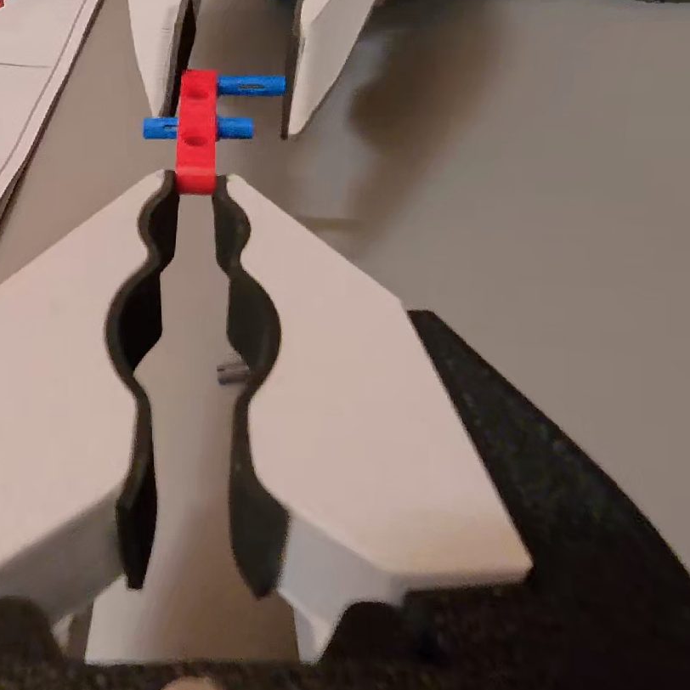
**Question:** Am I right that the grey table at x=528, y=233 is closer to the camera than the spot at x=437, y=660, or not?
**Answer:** no

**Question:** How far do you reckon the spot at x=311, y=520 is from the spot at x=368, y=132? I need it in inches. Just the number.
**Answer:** 7.6

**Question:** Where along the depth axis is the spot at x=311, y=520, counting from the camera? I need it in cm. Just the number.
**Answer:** 7.2

